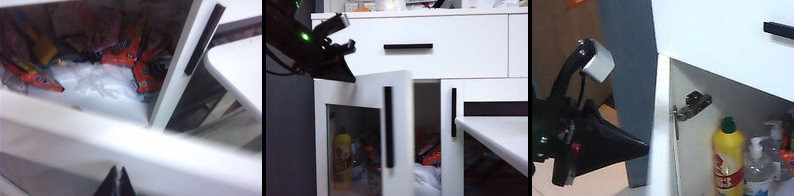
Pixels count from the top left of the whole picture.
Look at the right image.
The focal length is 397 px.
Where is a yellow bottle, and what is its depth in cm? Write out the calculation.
Location: (728, 167)
Edges: (713, 166), (742, 166)
Apparent size = 742 − 713 = 29 px
Real size ≈ 5.9 cm
Distance from the camera = focal length × real size / apparent size = 397 × 5.9 / 29 = 80.8 cm
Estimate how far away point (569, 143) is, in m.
0.37
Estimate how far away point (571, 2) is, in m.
1.84
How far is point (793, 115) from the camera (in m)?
0.96
